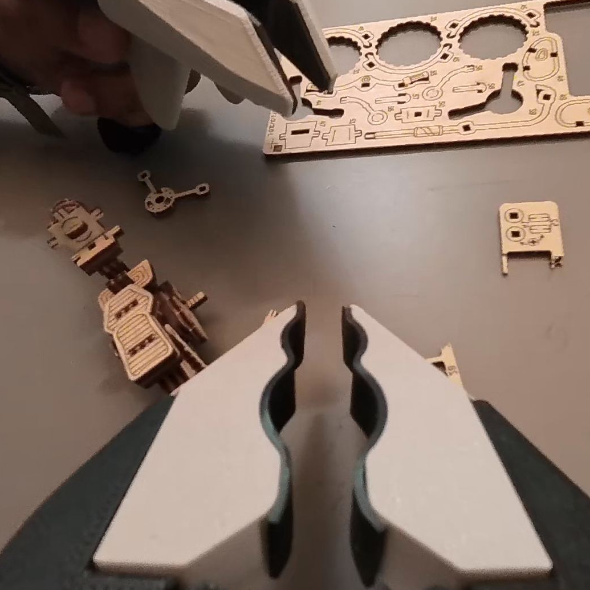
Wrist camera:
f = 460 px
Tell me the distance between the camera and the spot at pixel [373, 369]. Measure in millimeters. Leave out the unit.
101

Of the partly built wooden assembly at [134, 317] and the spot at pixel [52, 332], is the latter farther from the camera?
Yes

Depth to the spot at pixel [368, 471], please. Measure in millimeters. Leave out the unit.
74

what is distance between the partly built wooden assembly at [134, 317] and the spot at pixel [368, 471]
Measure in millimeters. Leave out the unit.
101

